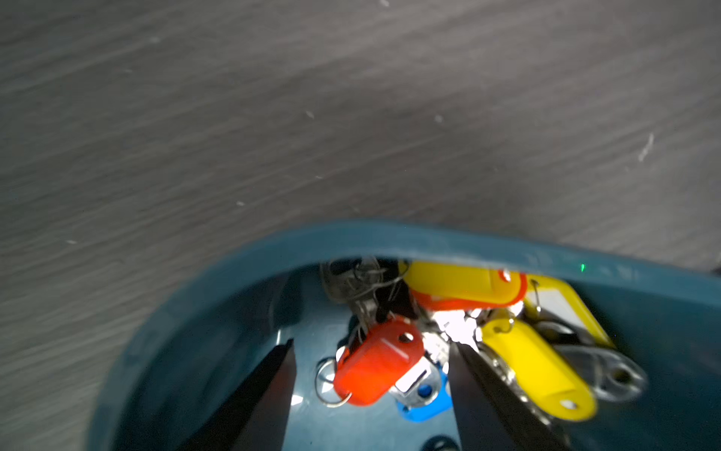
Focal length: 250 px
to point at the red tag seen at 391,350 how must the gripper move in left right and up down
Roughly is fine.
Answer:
10 mm to the right and 2 mm up.
